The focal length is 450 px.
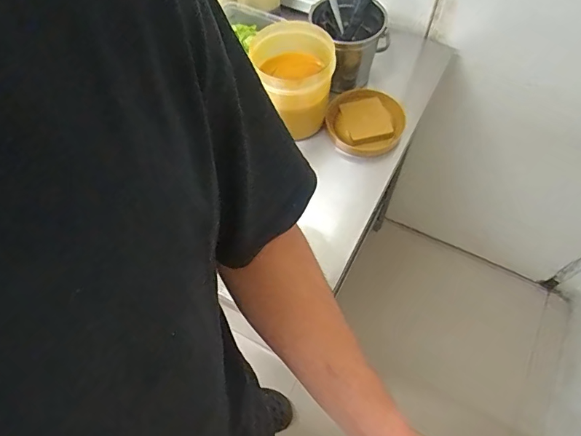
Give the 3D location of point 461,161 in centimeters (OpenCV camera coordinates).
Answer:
(46.5, -15.3, 125.4)

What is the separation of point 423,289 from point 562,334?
38.8 cm

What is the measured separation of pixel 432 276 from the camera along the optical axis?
1470mm

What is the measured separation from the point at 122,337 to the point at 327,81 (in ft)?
1.678

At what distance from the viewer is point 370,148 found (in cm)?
76.9

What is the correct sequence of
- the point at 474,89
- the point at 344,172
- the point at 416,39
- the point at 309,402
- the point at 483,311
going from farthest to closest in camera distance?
the point at 483,311 > the point at 309,402 > the point at 474,89 > the point at 416,39 > the point at 344,172

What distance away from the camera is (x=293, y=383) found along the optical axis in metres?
1.274

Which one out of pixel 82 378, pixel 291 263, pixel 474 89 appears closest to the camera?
pixel 82 378

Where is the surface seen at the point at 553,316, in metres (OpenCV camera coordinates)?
(0.738, 0.279, 1.306)

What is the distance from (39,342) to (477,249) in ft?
4.304

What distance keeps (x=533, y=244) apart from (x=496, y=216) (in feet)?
0.386

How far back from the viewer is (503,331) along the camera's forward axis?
1.352 m

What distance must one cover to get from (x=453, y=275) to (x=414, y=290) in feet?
0.437

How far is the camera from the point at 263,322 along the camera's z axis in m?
0.415

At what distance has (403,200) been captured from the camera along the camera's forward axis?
144.1 centimetres

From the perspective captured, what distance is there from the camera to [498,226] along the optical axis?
4.316 feet

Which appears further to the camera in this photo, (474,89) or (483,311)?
(483,311)

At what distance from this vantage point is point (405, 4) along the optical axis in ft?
2.898

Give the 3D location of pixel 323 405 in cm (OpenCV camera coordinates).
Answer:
(2.9, 16.6, 40.0)

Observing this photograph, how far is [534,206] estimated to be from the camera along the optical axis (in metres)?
1.221

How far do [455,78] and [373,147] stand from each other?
38.0cm

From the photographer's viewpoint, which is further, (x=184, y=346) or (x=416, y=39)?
(x=416, y=39)

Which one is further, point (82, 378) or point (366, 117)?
point (366, 117)
